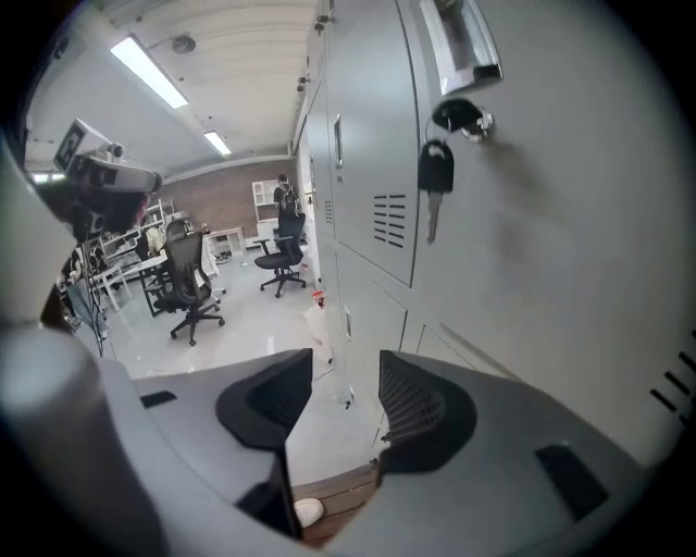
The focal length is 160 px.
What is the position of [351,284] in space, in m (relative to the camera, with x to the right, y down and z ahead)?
(0.009, 0.025, 0.377)

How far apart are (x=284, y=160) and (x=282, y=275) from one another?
12.042 feet

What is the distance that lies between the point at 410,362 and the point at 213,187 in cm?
543.6

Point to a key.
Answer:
(435, 174)

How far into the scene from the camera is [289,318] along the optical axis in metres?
1.64

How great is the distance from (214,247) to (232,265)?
145.3 cm

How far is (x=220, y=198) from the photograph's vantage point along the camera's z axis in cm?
356.2

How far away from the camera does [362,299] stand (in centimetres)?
33.1

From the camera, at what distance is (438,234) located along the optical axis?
11.7cm

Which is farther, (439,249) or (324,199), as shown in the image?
(324,199)

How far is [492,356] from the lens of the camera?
0.285ft

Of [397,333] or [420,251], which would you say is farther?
[397,333]

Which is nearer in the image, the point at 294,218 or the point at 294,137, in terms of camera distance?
the point at 294,218

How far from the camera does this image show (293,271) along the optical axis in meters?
2.45

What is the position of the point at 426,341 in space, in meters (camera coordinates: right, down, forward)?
(0.090, 0.077, 0.169)

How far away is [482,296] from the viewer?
0.303 feet

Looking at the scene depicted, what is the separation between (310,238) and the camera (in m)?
1.90

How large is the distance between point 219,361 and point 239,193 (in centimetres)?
436.3
